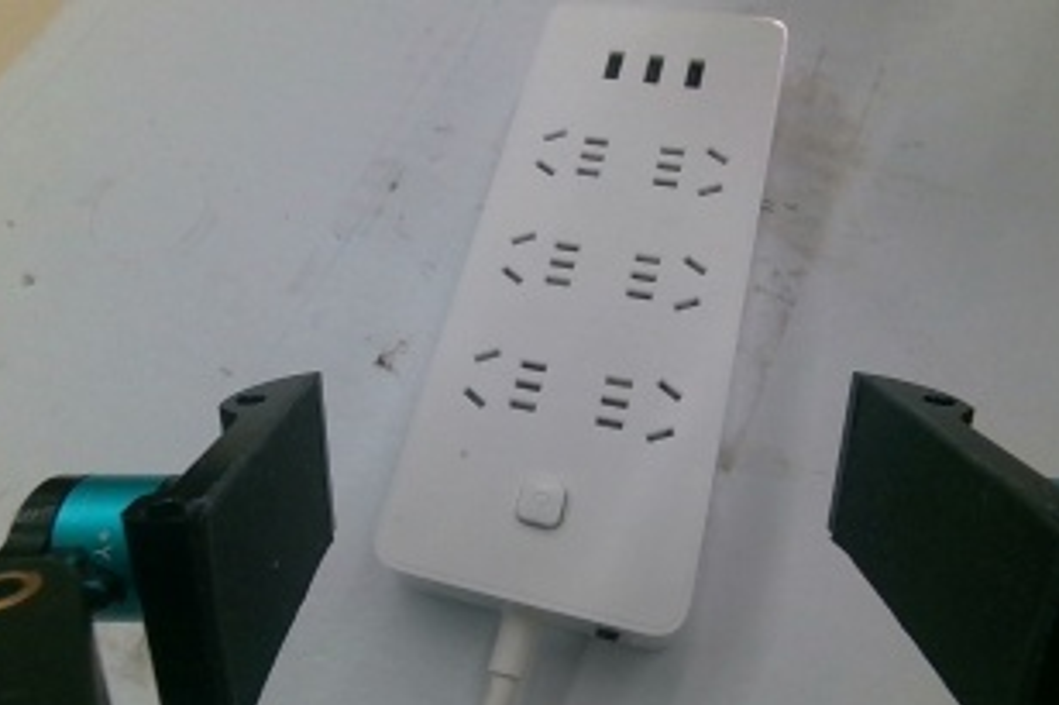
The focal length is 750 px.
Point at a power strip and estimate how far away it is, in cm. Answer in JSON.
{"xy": [555, 483], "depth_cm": 20.2}
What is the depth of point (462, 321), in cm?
22.7
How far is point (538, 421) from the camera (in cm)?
21.1
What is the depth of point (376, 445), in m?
0.25
